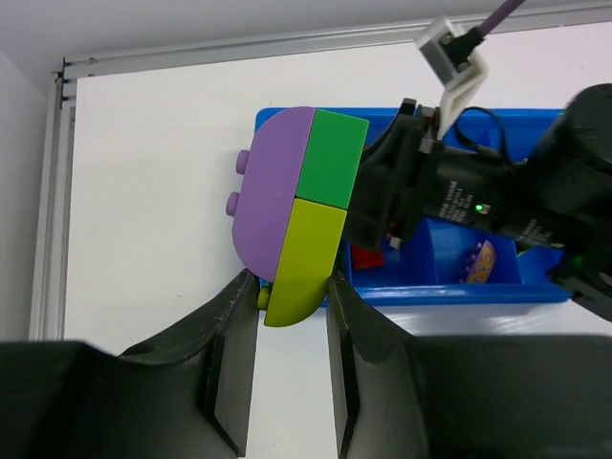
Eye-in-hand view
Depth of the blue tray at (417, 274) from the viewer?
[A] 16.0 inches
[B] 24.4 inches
A
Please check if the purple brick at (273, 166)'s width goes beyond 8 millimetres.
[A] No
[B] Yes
B
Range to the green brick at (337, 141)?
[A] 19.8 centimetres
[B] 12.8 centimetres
B
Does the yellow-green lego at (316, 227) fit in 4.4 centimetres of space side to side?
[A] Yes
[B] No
A
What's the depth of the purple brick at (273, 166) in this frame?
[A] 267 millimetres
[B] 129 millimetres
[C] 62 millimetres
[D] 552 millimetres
B
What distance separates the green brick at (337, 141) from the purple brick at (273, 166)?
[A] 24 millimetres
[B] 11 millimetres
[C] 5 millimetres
A
